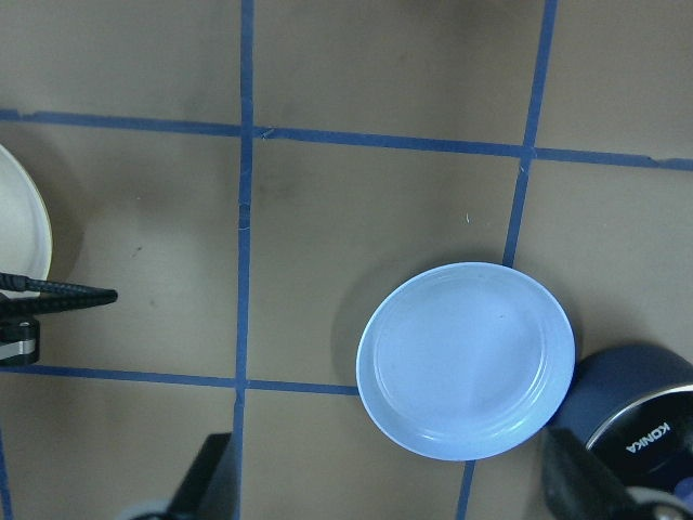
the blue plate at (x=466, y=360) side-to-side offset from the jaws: right: 9.9 cm
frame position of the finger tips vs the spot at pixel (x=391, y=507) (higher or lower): higher
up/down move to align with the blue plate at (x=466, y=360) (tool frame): down: 7.2 cm
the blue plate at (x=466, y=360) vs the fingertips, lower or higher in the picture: higher
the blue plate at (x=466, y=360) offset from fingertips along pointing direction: 31.3 cm
